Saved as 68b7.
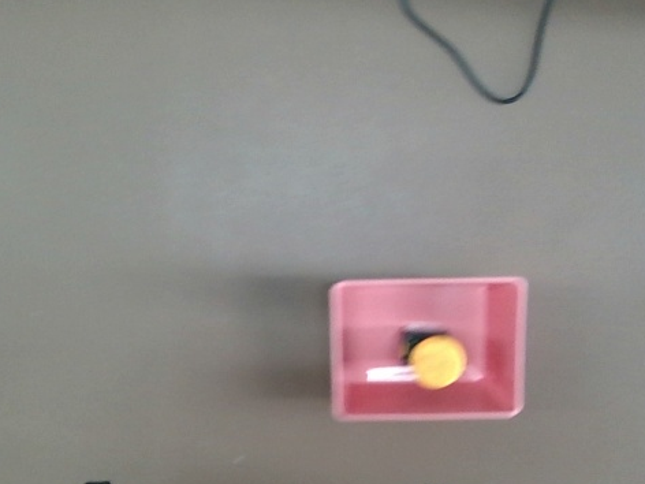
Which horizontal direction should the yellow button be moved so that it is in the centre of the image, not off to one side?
left
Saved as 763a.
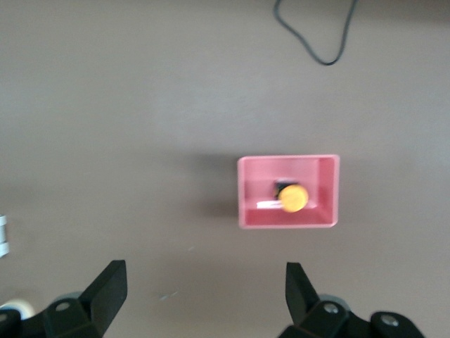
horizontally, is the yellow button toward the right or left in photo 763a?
right
